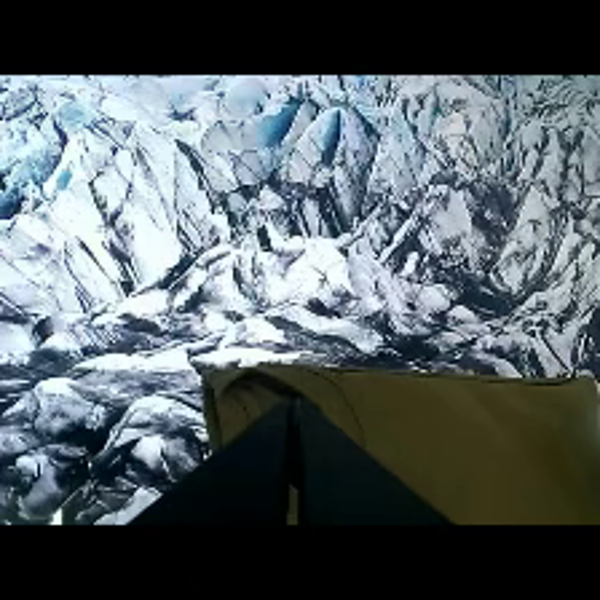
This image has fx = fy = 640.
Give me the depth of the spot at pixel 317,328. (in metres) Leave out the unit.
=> 0.511
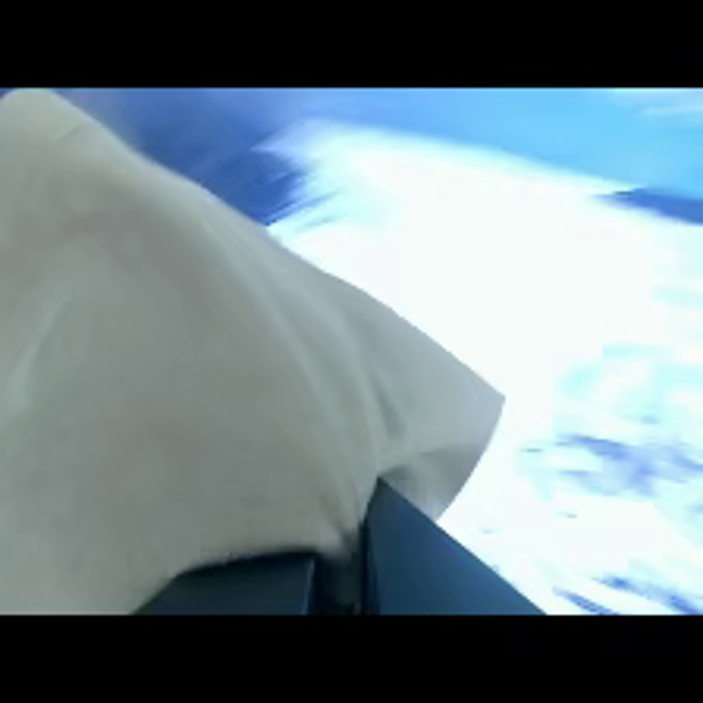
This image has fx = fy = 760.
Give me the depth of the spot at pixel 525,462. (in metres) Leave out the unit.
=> 0.535
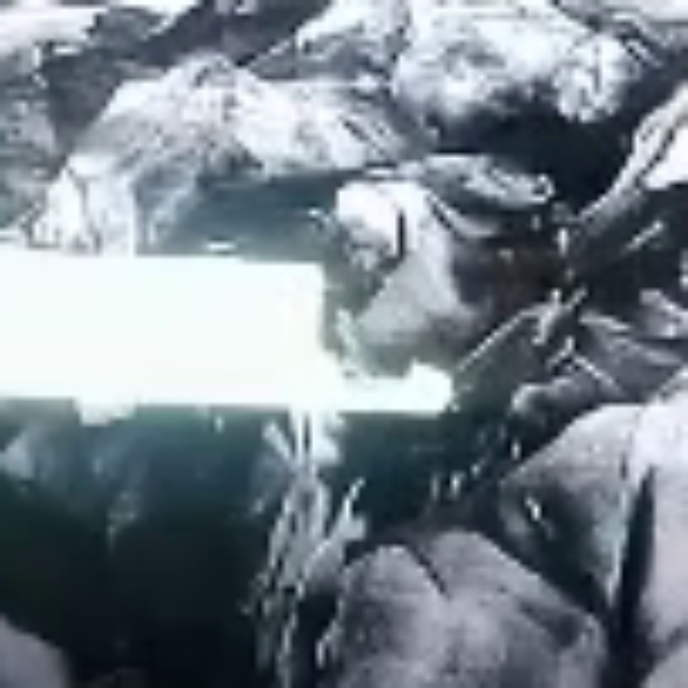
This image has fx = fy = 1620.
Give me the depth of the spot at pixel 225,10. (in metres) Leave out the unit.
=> 0.326
